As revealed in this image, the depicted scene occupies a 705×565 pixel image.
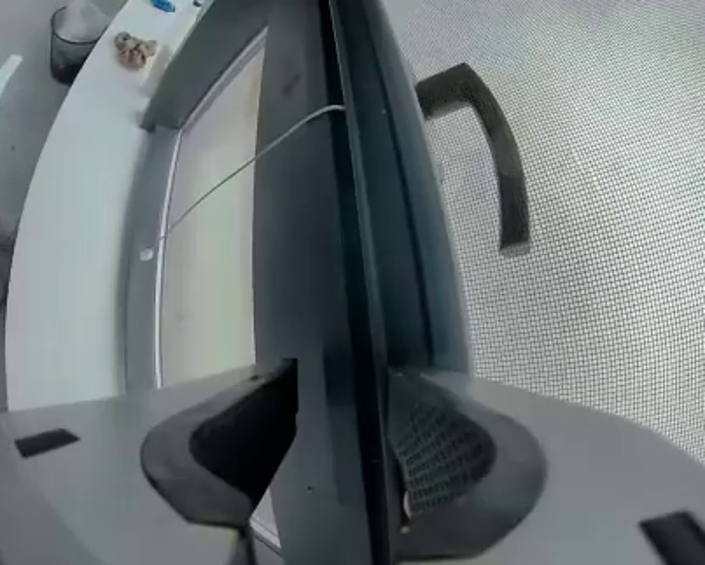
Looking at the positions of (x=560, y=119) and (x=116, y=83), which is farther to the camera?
(x=116, y=83)

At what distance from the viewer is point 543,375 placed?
0.503ft

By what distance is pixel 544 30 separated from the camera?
114mm

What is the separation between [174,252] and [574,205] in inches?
28.23

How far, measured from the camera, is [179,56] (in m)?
0.373

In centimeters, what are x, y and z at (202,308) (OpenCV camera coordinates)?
(-29.2, 5.9, 47.7)

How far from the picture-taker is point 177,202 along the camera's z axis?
57.0cm

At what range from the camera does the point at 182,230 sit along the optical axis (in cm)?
54.3

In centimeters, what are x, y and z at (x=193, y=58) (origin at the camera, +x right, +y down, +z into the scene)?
(-35.0, -47.5, 38.7)

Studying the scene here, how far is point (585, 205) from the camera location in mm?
121

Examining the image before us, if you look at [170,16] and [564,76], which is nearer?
[564,76]

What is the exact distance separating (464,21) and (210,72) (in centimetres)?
57.7

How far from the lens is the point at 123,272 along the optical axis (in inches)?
20.79

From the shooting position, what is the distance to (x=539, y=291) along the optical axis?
0.141 m

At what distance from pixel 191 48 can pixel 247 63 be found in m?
0.130

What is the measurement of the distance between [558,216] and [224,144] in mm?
566

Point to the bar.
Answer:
[326,223]
